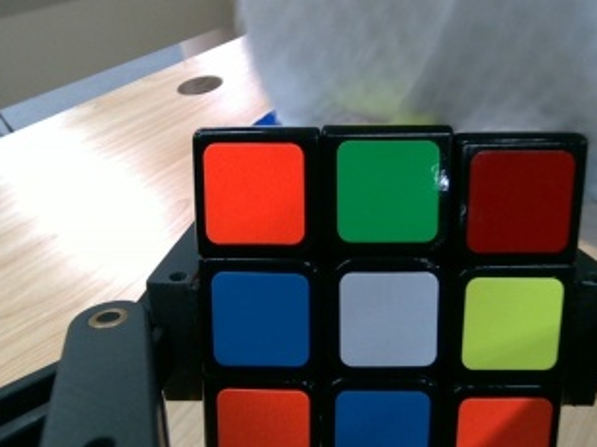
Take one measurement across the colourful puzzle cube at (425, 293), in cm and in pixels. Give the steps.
True span ≈ 6.3 cm
Edges: (201, 293), (574, 293)
Apparent span = 574 - 201 = 373 px
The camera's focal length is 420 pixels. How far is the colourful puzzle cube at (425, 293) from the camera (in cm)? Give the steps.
Depth = focal length * true span / apparent span = 420 * 6.3 / 373 = 7.1 cm
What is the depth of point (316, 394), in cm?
7.3
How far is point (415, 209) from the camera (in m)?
0.068
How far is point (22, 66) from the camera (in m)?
1.295
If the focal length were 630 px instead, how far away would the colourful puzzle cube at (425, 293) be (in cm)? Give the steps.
Depth = focal length * true span / apparent span = 630 * 6.3 / 373 = 10.6 cm
